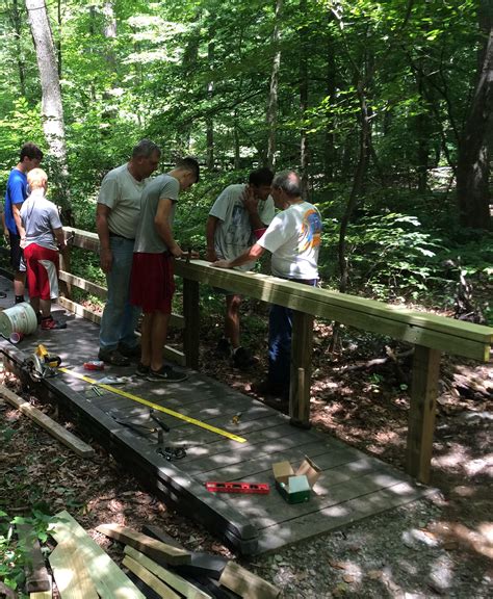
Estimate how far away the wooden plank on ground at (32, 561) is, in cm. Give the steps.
Edge pixels: (27, 524), (39, 598)
Physical span ≈ 35.6 cm
Span in pixels = sqrt((39 - 27)^2 + (598 - 524)^2) = 75 px
Focal length ≈ 550 px
Depth = focal length * physical span / span in pixels = 550 * 35.6 / 75 = 261.1 cm
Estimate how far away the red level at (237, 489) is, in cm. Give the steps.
Edge pixels: (205, 486), (269, 488)
Physical span ≈ 37.4 cm
Span in pixels = sqrt((269 - 205)^2 + (488 - 486)^2) = 64 px
Depth = focal length * physical span / span in pixels = 550 * 37.4 / 64 = 321.4 cm
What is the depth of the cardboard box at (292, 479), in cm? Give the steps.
Edge pixels: (272, 471), (320, 471)
Physical span ≈ 28.1 cm
Span in pixels = 320 - 272 = 48 px
Depth = focal length * physical span / span in pixels = 550 * 28.1 / 48 = 322.0 cm
